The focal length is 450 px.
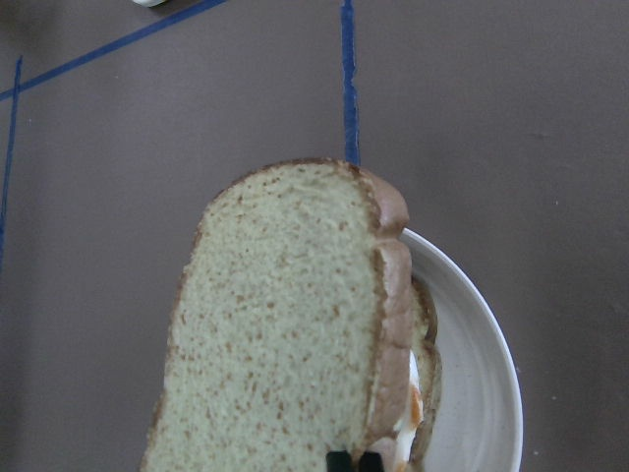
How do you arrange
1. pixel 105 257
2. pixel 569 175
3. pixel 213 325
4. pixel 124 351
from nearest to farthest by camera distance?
pixel 213 325, pixel 569 175, pixel 124 351, pixel 105 257

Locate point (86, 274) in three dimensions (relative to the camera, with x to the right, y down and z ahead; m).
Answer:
(-0.204, 0.036, 0.405)

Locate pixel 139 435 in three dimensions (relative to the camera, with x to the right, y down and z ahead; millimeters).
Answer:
(-135, 154, 347)

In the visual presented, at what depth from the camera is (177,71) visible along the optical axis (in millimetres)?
387

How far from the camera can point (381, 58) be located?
293mm

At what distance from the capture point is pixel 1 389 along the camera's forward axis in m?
0.443

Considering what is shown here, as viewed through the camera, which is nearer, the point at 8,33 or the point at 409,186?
the point at 409,186

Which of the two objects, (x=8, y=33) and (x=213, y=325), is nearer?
(x=213, y=325)

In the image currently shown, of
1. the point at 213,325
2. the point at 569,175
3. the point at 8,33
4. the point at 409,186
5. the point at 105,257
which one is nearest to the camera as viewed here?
the point at 213,325

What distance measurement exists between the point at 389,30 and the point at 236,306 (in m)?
0.218

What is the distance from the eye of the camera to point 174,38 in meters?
0.395

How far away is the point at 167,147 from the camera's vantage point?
0.379 meters

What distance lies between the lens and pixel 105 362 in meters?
0.377

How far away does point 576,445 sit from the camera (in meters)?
0.213

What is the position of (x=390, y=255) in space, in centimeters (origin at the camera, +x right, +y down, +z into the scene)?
(2.4, 0.7, 14.4)

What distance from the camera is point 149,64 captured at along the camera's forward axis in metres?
0.405

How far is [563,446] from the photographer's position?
21.5cm

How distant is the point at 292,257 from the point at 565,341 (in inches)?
5.97

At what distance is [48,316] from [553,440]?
418mm

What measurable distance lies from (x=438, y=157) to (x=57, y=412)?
0.383 meters

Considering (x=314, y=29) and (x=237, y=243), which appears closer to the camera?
(x=237, y=243)

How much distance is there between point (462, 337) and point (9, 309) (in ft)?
1.460

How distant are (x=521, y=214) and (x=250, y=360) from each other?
16.5cm
